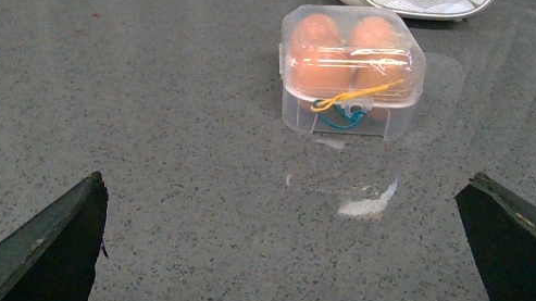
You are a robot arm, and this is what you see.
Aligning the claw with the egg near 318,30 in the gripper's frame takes 4.7 centimeters to the right and 5.1 centimeters down.
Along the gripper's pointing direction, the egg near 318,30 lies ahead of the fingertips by 23.3 centimeters.
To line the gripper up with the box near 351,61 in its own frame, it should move 6.4 centimeters to the right and 5.7 centimeters down.
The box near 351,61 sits 20.9 centimeters from the gripper's fingertips.
